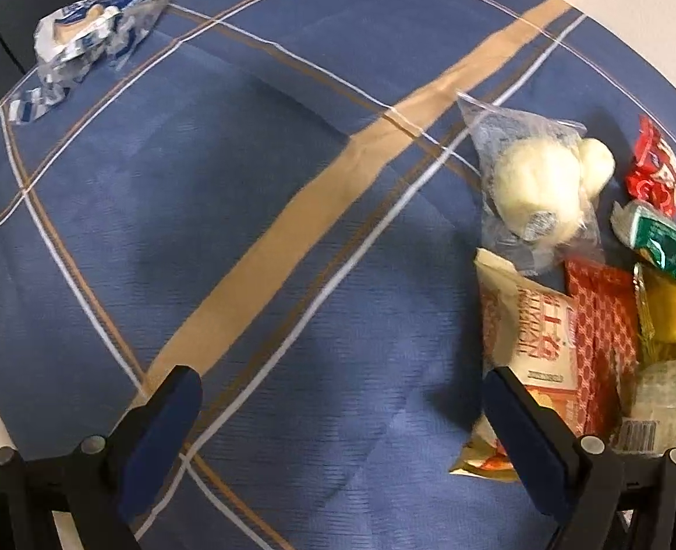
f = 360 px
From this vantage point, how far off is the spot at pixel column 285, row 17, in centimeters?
24 centimeters
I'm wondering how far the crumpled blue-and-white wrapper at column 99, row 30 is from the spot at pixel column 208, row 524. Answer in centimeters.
33 centimeters
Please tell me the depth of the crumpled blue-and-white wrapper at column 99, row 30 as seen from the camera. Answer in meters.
0.18 meters
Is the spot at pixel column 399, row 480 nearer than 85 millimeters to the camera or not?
Nope
